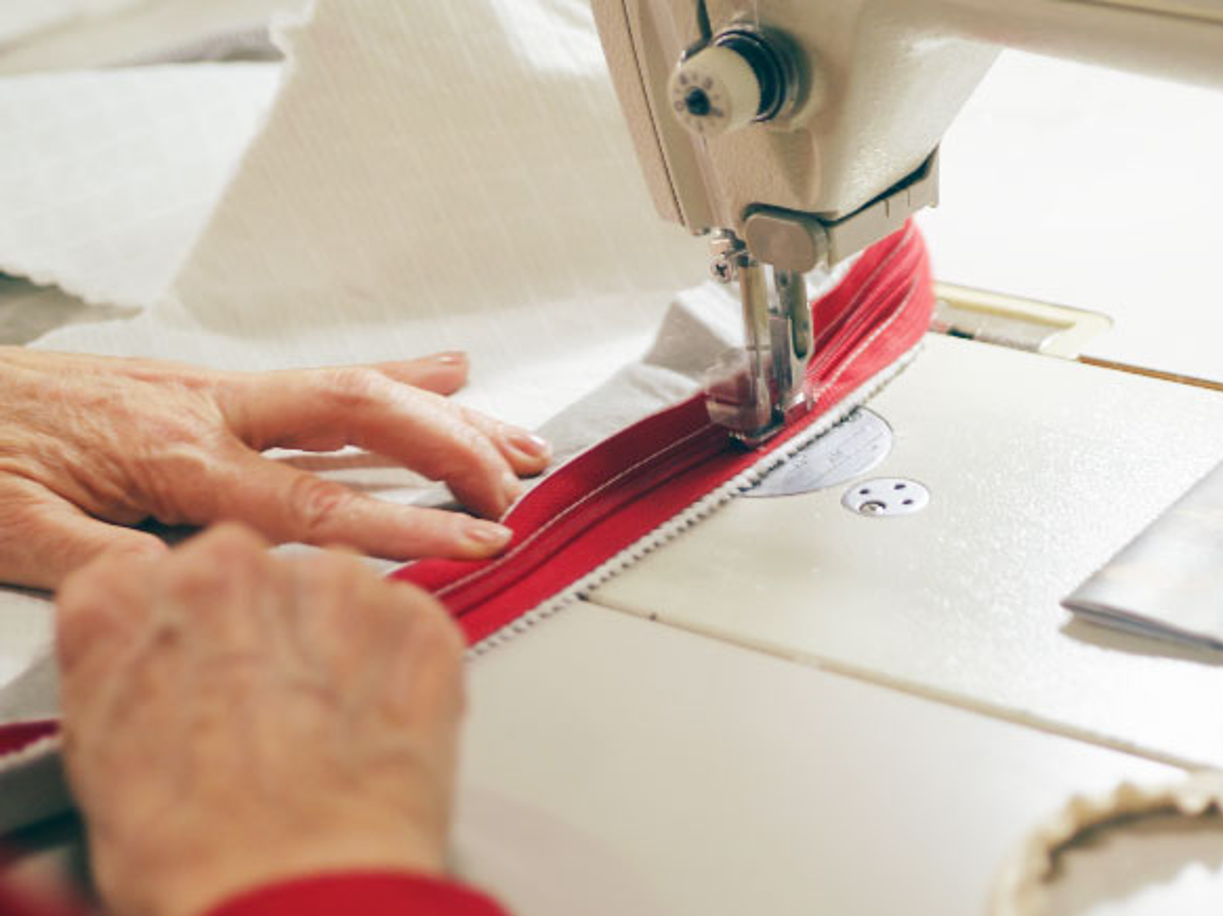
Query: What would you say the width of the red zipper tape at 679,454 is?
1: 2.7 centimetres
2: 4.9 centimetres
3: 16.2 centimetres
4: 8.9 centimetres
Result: 1
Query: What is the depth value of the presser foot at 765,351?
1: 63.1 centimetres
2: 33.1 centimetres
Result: 1
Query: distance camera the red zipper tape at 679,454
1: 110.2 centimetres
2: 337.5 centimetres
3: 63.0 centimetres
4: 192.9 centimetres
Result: 3
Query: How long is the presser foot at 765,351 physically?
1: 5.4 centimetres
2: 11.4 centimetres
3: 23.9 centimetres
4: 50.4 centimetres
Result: 1
